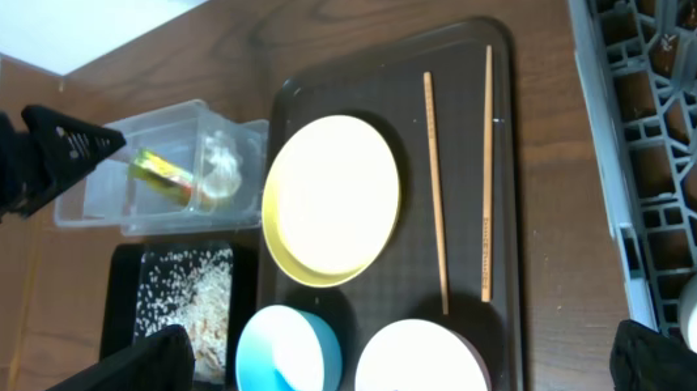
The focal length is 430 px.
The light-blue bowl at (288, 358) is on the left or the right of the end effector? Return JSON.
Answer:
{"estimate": "left"}
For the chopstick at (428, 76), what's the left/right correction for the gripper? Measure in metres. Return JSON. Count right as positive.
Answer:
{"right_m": 0.033}
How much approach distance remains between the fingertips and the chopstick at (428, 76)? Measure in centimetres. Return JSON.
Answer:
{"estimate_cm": 37.5}
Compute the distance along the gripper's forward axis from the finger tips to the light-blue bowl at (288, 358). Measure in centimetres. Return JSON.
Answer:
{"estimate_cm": 27.3}
